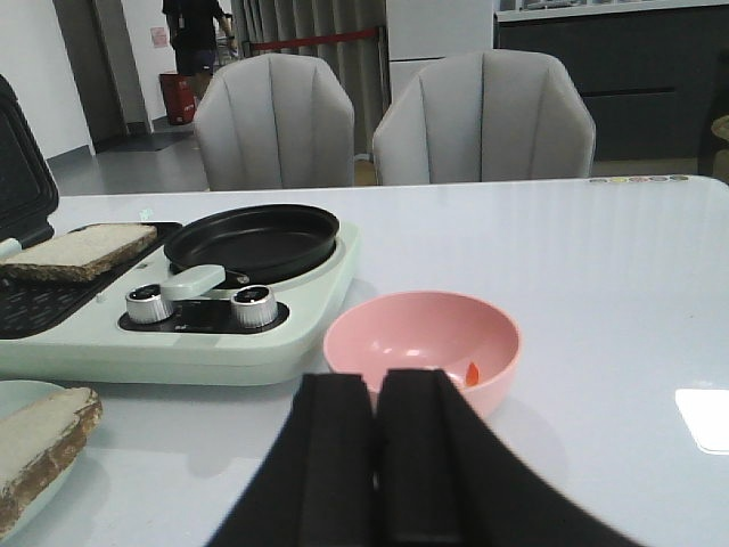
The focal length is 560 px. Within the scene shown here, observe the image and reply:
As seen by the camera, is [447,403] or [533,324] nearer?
[447,403]

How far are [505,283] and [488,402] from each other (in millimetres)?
248

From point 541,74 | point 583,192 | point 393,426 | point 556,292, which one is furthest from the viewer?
point 541,74

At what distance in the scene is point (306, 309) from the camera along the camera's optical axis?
0.428 metres

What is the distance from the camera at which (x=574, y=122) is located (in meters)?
1.154

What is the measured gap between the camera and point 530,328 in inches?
19.09

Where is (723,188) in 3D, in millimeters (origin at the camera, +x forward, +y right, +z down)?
(768, 492, -97)

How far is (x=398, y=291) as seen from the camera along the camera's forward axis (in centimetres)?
57.1

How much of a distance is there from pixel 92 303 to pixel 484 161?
1031 mm

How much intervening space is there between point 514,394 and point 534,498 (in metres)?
0.351

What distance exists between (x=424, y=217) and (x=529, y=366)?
0.365m

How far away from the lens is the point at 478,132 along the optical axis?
1.314 meters

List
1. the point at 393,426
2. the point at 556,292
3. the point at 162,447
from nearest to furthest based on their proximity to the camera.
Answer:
the point at 393,426 < the point at 162,447 < the point at 556,292

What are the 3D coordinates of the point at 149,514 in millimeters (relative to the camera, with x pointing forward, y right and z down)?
(335, -125, 150)

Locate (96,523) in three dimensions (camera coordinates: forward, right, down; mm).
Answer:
(331, -155, 154)

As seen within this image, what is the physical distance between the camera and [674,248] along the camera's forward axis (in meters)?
0.607

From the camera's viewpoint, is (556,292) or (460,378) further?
(556,292)

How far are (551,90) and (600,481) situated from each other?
104.0 cm

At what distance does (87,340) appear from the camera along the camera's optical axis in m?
0.413

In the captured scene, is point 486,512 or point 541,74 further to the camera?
point 541,74

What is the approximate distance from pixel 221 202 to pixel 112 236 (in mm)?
327

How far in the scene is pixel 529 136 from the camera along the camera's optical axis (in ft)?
4.105

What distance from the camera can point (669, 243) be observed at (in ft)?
2.047
